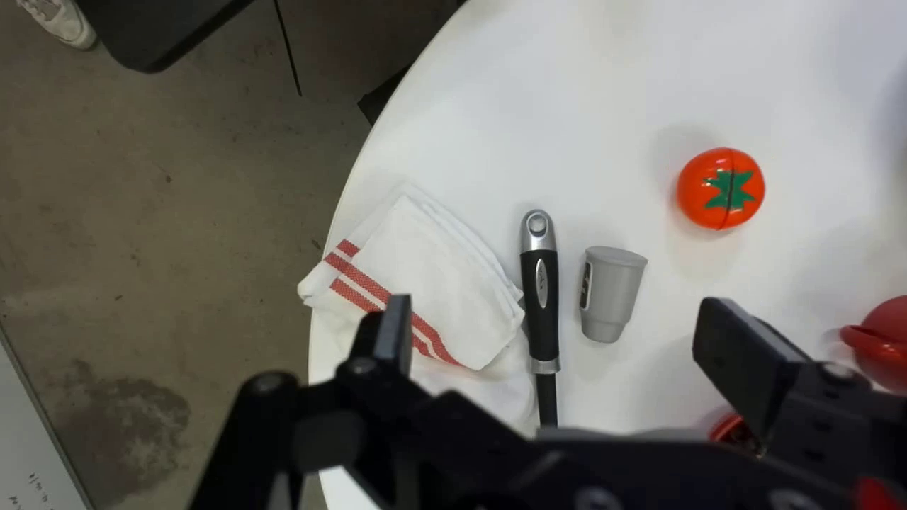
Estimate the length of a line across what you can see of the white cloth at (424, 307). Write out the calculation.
True size ≈ 21.9 cm
Edges: (350, 233), (530, 413)
Size in the image = sqrt((530 - 350)^2 + (413 - 233)^2) = 255 px
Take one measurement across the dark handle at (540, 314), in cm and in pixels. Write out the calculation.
True size ≈ 9.0 cm
Edges: (538, 250), (543, 360)
Size in the image = sqrt((543 - 538)^2 + (360 - 250)^2) = 110 px
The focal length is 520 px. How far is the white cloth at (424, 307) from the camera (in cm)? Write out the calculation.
Depth = focal length * true size / size in the image = 520 * 21.9 / 255 = 44.7 cm
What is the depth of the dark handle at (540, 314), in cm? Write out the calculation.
Depth = focal length * true size / size in the image = 520 * 9.0 / 110 = 42.5 cm
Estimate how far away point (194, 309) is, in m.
1.360
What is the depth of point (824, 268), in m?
0.419
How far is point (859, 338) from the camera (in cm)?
39.2
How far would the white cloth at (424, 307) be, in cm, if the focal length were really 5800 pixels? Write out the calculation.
Depth = focal length * true size / size in the image = 5800 * 21.9 / 255 = 498.1 cm
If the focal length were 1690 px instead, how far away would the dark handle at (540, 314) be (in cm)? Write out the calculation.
Depth = focal length * true size / size in the image = 1690 * 9.0 / 110 = 138.3 cm
